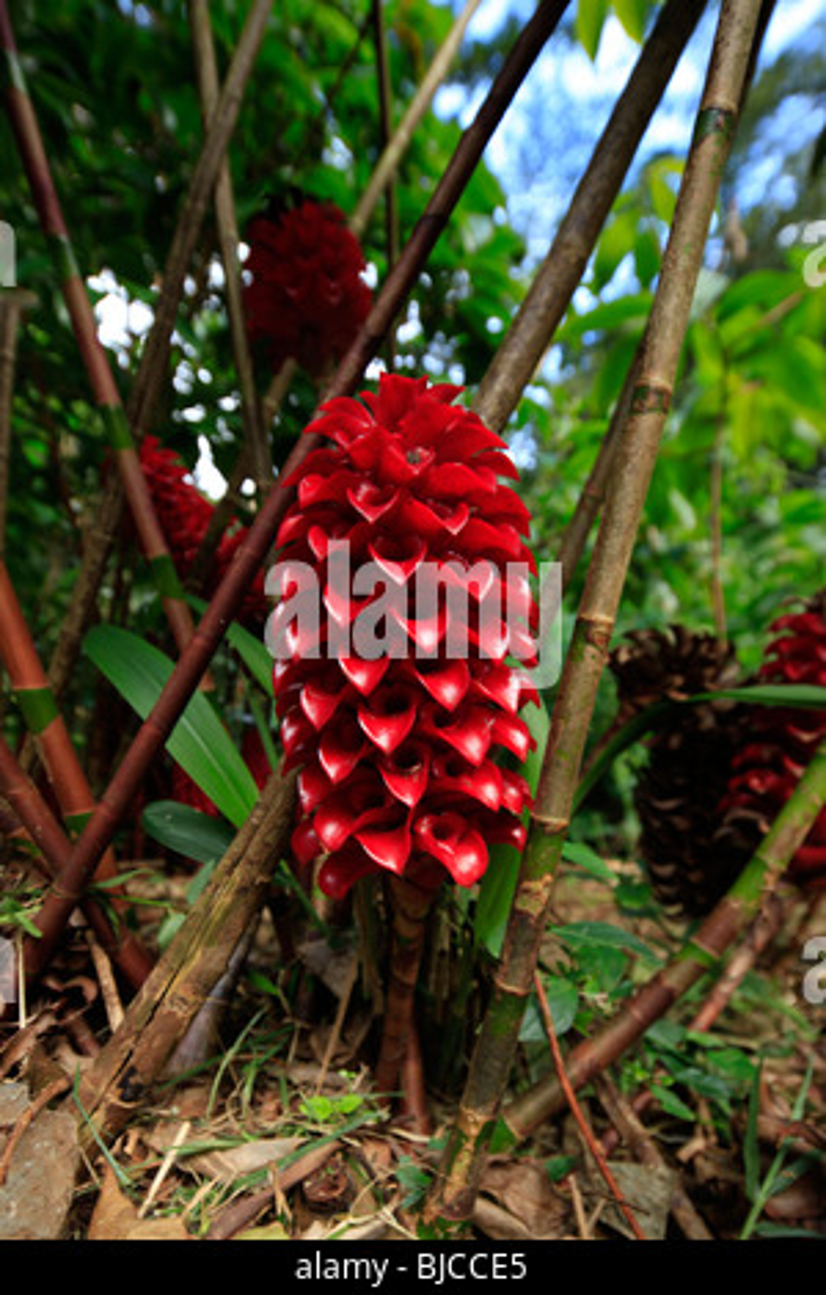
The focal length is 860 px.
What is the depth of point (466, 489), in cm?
28.9
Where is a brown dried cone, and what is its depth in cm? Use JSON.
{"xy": [681, 761], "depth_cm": 52.0}
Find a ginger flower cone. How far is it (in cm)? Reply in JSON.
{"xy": [406, 657], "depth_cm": 27.6}
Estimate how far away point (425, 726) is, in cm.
28.2
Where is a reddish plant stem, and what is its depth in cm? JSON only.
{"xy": [579, 1114], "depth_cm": 31.8}
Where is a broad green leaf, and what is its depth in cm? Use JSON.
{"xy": [507, 855], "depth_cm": 34.2}
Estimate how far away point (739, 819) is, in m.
0.457
